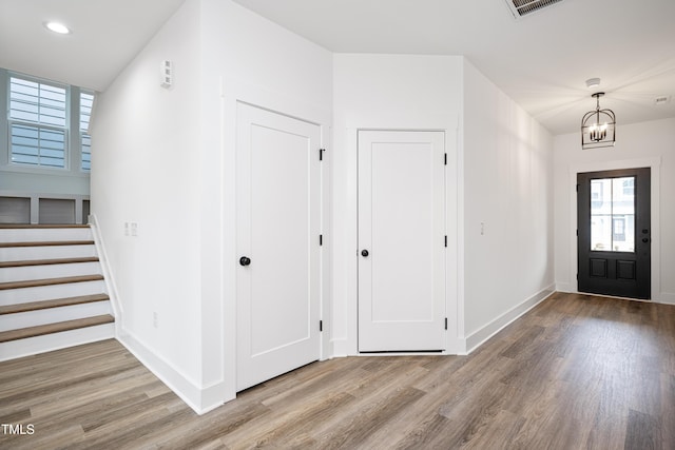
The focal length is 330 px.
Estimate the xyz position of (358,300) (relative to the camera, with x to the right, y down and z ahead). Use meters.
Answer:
(0.19, 0.70, 3.03)

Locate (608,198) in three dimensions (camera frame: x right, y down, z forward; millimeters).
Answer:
(4397, -429, 5375)

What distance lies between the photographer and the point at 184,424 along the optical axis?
6.53 ft

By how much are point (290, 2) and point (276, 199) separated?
1386mm

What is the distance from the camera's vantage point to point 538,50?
2.96m

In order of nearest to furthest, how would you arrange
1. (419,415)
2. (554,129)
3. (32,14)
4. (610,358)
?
1. (419,415)
2. (32,14)
3. (610,358)
4. (554,129)

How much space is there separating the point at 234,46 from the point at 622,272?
20.8ft

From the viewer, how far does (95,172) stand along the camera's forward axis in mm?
4215

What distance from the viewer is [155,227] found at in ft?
8.82

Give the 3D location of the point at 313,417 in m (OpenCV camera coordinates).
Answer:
(-0.15, 1.20, 2.06)

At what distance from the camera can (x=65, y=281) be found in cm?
348

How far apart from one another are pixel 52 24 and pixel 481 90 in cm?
382

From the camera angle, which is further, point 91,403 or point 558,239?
point 558,239

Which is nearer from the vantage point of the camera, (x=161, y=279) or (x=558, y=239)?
(x=161, y=279)

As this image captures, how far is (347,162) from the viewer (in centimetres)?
302

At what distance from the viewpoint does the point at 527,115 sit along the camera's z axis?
468 cm

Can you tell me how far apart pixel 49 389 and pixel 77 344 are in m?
0.95

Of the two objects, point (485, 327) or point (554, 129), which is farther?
point (554, 129)

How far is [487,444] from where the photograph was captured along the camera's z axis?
5.98 ft

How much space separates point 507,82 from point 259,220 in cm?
314

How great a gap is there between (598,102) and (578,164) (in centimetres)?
181

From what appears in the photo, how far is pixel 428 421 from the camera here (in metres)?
2.03

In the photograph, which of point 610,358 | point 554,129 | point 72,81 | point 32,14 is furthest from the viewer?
point 554,129
